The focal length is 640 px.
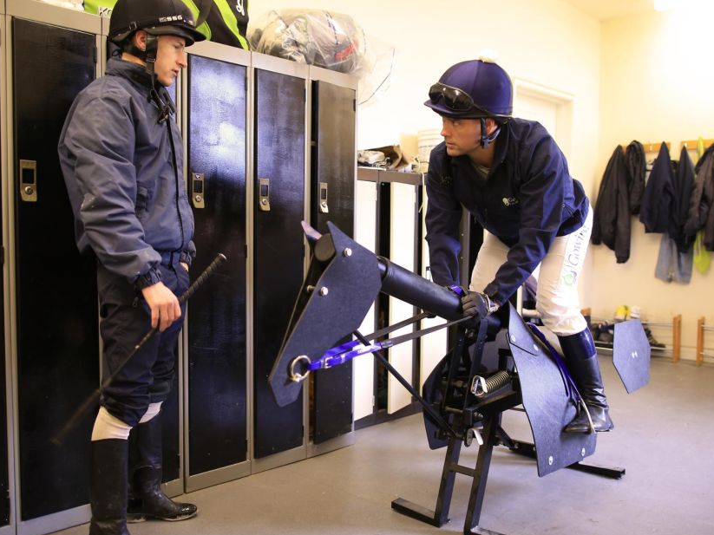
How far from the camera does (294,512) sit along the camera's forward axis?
2312mm

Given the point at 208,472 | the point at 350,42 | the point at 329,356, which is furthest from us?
the point at 350,42

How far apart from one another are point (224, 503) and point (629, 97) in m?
5.49

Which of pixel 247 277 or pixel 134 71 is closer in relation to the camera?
pixel 134 71

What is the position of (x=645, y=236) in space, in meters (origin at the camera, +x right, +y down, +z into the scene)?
(2.66, -0.29, 6.02)

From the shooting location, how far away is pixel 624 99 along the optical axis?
6.21 metres

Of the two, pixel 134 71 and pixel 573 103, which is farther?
pixel 573 103

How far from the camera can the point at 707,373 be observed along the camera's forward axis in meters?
5.09

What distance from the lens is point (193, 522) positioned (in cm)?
219

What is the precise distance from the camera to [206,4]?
242 centimetres

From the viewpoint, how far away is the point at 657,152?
592 cm

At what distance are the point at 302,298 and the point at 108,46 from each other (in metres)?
1.19

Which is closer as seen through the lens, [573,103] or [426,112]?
[426,112]

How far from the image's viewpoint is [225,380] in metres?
2.56

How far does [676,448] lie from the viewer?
10.4 ft

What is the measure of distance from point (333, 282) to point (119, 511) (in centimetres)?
97

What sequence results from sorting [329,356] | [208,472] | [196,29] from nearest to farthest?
[329,356] → [196,29] → [208,472]

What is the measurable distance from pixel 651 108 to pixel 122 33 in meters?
5.38

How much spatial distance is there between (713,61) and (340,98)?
4212 mm

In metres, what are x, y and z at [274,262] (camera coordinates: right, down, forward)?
(-0.36, -0.02, 2.73)

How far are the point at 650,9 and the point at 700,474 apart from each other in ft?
15.5

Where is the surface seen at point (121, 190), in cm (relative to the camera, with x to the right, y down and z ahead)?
(-65, -21, 174)

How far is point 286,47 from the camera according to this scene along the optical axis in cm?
281
